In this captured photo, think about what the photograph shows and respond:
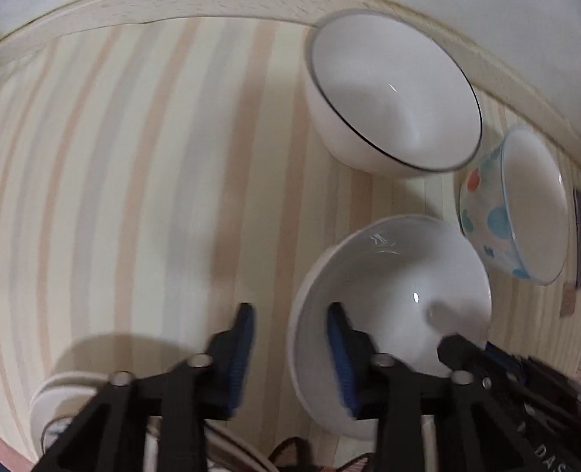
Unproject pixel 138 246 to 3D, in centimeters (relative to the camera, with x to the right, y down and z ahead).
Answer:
(-9.5, 0.6, 14.8)

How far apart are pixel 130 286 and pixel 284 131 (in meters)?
0.14

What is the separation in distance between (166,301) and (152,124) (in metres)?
0.12

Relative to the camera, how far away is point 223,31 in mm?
169

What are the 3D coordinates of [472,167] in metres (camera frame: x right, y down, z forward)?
(0.163, -0.062, 0.193)

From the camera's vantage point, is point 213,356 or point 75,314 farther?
point 75,314

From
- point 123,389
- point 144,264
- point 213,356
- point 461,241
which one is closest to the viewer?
point 123,389

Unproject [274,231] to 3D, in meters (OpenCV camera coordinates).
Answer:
(-0.009, -0.003, 0.162)

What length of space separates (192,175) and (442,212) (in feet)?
0.60

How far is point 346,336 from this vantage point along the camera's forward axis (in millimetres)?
93

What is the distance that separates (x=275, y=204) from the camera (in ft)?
0.54

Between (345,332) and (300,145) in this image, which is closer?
(345,332)

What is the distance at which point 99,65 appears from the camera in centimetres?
15.1

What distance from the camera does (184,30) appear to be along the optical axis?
0.16 metres

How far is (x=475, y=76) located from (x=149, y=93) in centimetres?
31.0

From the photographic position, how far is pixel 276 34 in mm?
175

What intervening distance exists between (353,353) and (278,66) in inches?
7.60

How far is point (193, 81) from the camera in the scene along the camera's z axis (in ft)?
0.53

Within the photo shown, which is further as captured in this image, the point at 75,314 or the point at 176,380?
the point at 75,314

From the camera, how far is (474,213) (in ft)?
0.55

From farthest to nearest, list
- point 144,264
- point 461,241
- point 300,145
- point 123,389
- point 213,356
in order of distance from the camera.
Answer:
point 300,145 → point 144,264 → point 461,241 → point 213,356 → point 123,389

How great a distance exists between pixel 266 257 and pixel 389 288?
0.08m

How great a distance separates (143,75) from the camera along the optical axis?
156mm
